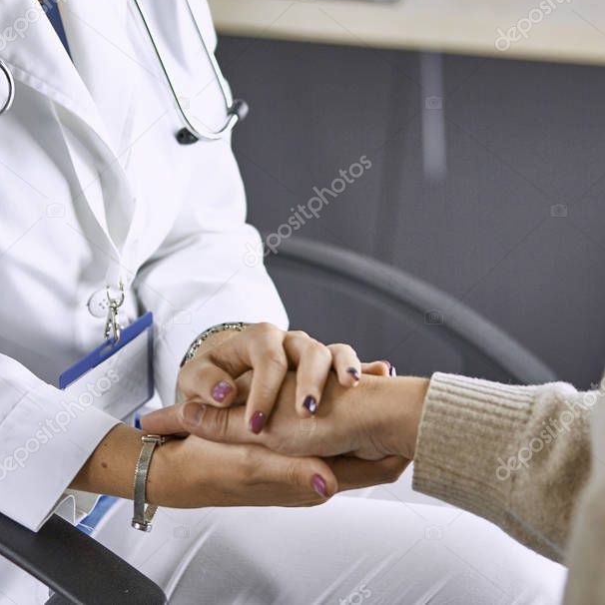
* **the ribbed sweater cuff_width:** 0.073m.
